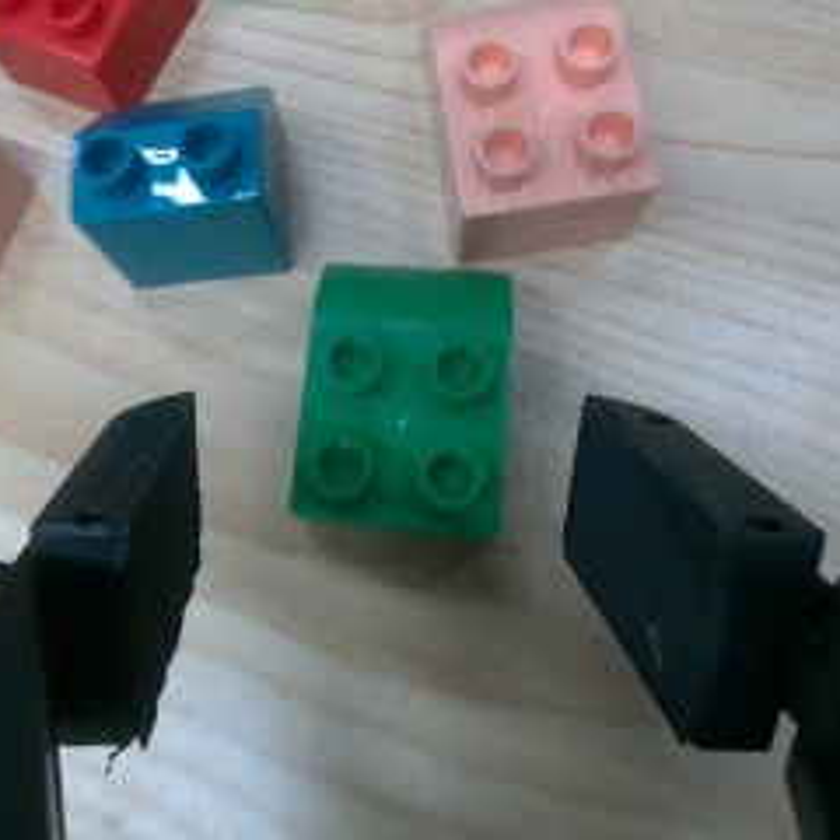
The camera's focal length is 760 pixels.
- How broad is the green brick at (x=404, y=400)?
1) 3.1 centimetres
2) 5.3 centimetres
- 1) 3.1 centimetres
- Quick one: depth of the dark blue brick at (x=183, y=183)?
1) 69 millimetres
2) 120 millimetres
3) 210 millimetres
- 2) 120 millimetres
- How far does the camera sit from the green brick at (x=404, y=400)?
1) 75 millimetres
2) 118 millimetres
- 2) 118 millimetres
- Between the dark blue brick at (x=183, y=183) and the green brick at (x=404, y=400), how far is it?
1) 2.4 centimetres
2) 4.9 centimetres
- 2) 4.9 centimetres
